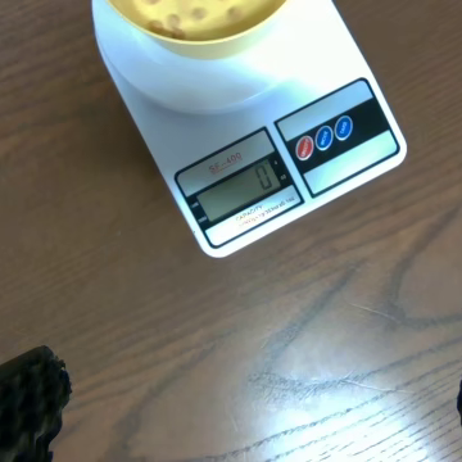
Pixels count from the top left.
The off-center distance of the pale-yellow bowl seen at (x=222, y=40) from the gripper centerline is 2 cm to the left.
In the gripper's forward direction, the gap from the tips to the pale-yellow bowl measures 16 cm.
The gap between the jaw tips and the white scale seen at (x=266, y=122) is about 20 cm.
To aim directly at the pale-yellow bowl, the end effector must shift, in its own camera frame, up.
